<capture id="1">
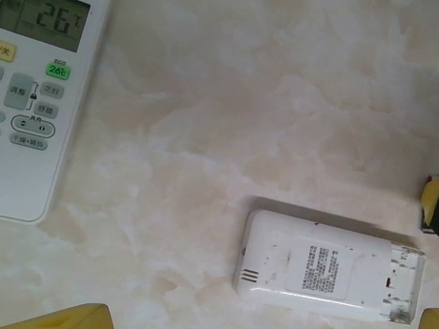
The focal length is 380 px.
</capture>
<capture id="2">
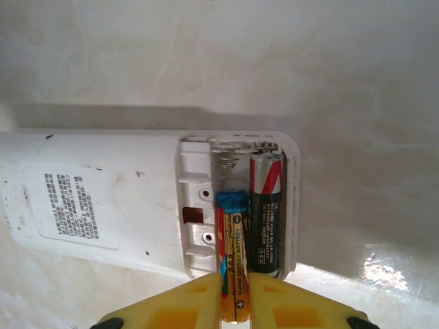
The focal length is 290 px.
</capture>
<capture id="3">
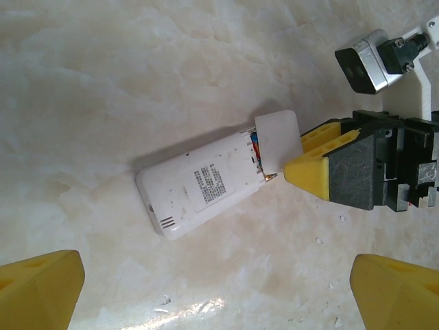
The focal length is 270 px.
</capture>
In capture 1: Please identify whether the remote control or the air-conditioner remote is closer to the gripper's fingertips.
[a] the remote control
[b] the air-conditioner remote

[a] the remote control

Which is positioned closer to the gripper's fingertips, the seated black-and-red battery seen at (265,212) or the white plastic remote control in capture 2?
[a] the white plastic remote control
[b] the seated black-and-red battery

[b] the seated black-and-red battery

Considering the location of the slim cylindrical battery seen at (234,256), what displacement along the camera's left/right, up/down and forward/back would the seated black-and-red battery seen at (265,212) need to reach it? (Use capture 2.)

left by 9 mm; down by 14 mm; forward by 3 mm

